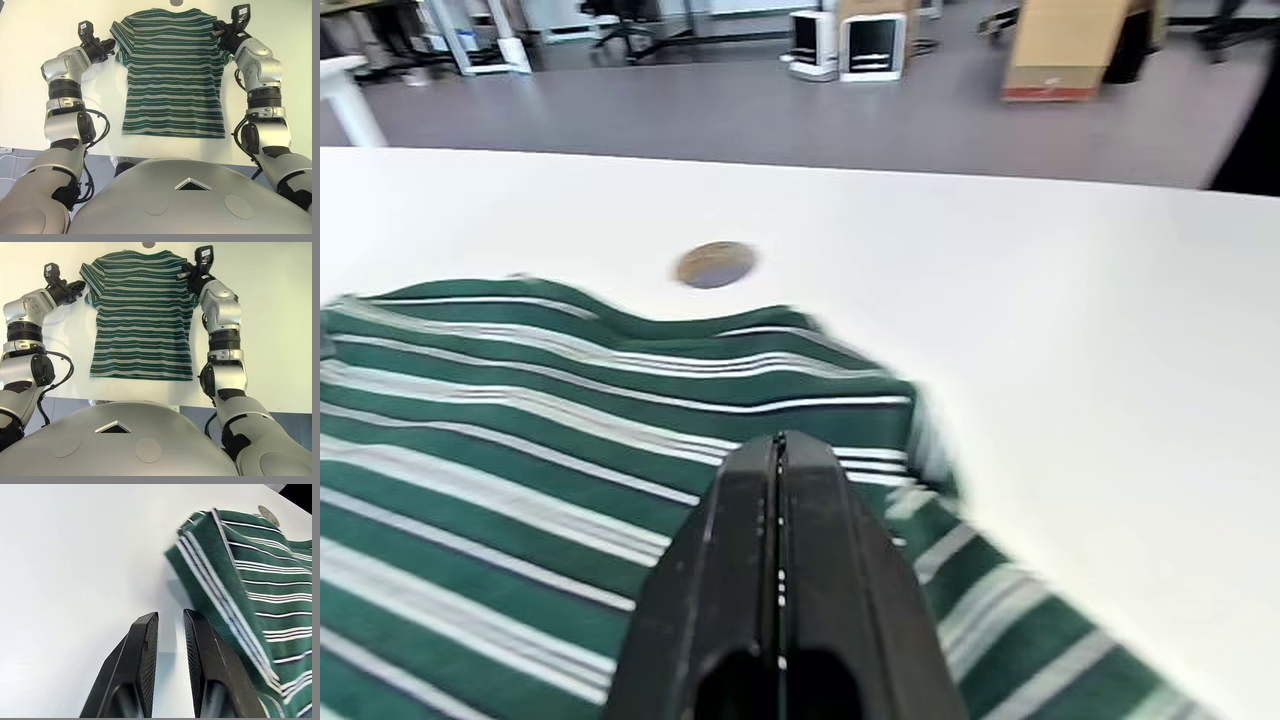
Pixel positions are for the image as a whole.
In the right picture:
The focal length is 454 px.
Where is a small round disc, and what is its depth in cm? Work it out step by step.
Location: (714, 266)
Opposite edges: (676, 265), (755, 265)
Size in pixels = 755 - 676 = 79 px
True size ≈ 5.0 cm
Depth = focal length * true size / size in pixels = 454 * 5.0 / 79 = 28.7 cm
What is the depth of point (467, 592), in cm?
14.9
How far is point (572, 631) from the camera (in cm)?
14.0
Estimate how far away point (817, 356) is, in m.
0.205
